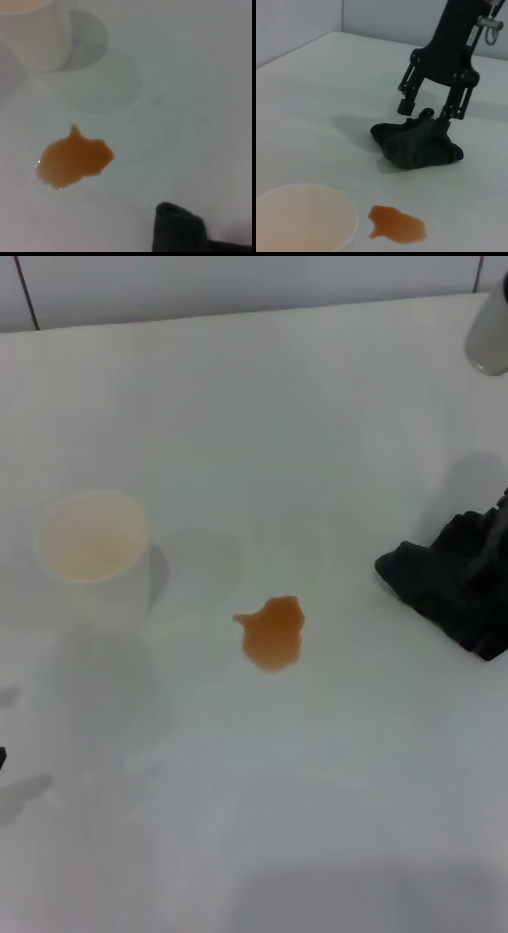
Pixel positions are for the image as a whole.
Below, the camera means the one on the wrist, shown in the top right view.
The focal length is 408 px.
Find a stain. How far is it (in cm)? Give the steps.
Position in the image: (398, 224)
Edge pixels: (371, 221), (425, 229)
Apparent size = sqrt((425 - 371)**2 + (229 - 221)**2) = 55 px
Real size ~ 5.1 cm
Distance = focal length * real size / apparent size = 408 * 5.1 / 55 = 37.8 cm
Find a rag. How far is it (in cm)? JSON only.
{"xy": [418, 143], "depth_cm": 48.2}
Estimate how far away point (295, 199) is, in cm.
28.9
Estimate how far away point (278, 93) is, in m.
0.622
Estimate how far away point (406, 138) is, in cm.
47.4
